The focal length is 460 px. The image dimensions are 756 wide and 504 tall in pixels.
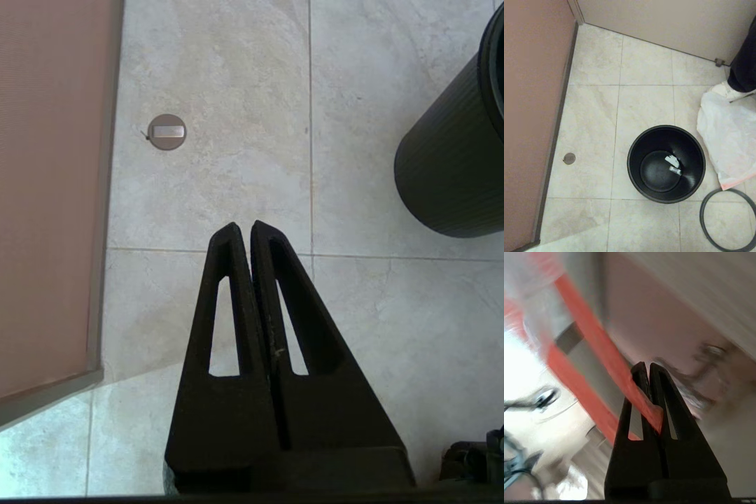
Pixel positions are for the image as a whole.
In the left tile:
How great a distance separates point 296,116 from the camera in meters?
0.748

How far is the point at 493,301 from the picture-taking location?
0.717m

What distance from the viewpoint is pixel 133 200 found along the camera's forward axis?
2.239ft

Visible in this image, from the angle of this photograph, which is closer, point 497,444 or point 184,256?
point 497,444

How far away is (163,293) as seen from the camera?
66.1 centimetres

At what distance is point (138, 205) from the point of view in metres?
0.682

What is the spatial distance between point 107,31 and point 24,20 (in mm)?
303

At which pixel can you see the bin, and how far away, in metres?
[497, 161], 0.473 metres

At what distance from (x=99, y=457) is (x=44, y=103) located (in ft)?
1.547

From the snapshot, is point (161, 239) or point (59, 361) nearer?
point (59, 361)

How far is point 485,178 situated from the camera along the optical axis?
51.1cm

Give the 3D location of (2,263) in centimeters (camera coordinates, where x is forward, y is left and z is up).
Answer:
(34.7, 20.2, -0.9)

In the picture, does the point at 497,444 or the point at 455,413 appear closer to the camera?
the point at 497,444

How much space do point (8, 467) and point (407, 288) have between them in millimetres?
634

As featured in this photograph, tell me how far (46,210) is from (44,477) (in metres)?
0.401

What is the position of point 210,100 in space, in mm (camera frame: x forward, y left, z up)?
(734, 69, 247)

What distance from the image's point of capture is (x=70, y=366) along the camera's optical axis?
0.508m

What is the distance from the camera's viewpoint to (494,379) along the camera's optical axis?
69.2 centimetres
